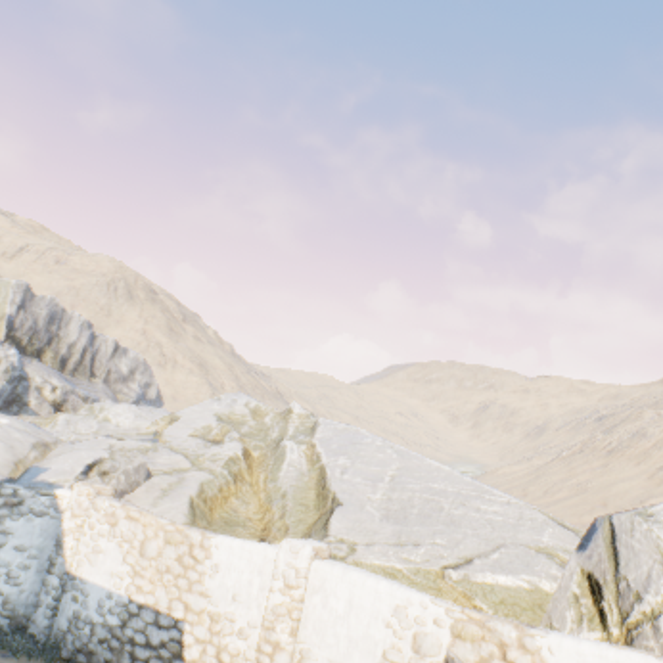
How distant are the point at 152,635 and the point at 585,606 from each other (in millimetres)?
7929

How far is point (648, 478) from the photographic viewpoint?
207 ft

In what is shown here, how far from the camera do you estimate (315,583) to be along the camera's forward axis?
34.9ft

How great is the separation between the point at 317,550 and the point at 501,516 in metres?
5.28

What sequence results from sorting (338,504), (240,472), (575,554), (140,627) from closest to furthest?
1. (575,554)
2. (140,627)
3. (338,504)
4. (240,472)

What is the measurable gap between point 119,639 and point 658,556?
398 inches

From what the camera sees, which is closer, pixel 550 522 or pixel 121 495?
pixel 550 522

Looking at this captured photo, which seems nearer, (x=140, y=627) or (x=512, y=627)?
(x=512, y=627)

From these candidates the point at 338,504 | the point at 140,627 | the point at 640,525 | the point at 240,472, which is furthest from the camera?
the point at 240,472

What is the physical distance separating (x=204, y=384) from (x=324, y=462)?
197 ft

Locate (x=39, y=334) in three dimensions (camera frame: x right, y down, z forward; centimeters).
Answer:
(-1571, -6, 3756)

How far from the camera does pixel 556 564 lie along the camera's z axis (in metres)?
12.0

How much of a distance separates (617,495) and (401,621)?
197 ft

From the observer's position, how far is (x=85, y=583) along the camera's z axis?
14361 mm

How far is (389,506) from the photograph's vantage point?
50.8 feet

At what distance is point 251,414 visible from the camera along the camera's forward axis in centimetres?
2651

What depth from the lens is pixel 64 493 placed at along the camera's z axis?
1547 cm

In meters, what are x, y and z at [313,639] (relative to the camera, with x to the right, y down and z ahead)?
(-0.16, 4.82, 10.39)

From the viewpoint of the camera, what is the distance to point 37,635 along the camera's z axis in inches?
576

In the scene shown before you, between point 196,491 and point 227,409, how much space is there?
29.1 ft

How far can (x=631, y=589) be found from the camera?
9.27m

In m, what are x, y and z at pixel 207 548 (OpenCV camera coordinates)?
(-2.14, 3.99, 12.42)

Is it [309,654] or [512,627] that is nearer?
[512,627]
